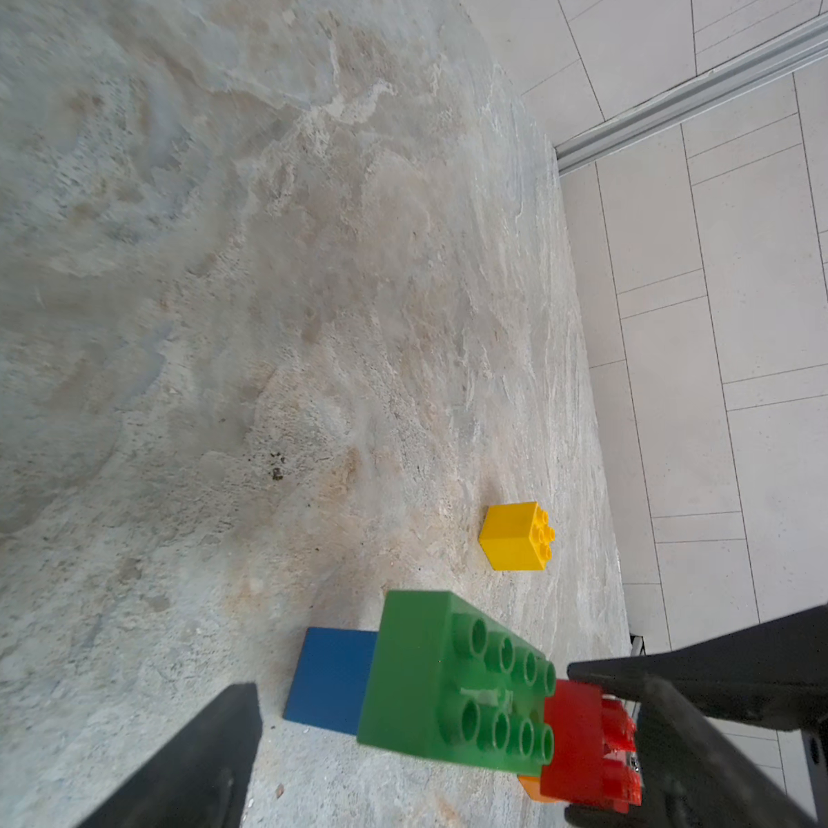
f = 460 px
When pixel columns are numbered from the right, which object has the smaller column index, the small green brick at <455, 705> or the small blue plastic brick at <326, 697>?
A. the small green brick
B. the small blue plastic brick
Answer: A. the small green brick
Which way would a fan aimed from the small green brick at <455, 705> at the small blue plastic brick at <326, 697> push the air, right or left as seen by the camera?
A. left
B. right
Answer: A. left
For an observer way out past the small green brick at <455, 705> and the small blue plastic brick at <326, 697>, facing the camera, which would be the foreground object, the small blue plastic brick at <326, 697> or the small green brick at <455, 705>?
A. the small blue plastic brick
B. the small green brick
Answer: A. the small blue plastic brick
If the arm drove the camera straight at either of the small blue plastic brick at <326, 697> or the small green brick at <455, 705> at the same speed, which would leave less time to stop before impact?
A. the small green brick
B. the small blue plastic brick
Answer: A. the small green brick
